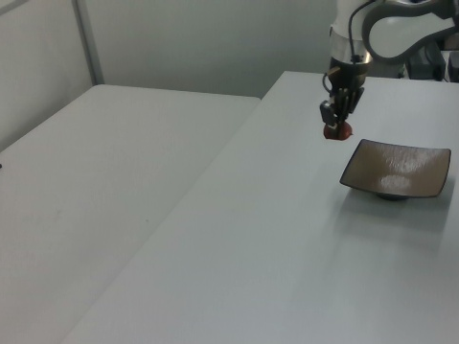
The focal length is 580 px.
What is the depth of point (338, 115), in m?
1.209
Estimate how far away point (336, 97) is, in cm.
116.6
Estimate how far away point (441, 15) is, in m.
0.920
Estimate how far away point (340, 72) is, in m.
1.135
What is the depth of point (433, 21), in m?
0.928
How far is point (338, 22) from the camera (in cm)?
108.6
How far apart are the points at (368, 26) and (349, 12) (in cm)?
9.2
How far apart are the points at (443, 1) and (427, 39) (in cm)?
6.2
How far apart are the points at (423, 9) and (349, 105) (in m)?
0.310
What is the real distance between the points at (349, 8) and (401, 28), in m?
0.141
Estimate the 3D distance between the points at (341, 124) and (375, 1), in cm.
28.3
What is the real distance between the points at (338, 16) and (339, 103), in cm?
17.5
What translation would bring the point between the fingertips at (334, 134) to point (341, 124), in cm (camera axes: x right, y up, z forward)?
1.2, 2.0, -1.6
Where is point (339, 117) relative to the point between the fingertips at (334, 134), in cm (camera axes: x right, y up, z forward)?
0.3, 2.8, -5.1
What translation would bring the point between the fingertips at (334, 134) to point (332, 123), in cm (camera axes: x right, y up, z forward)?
-1.3, 1.3, -6.3
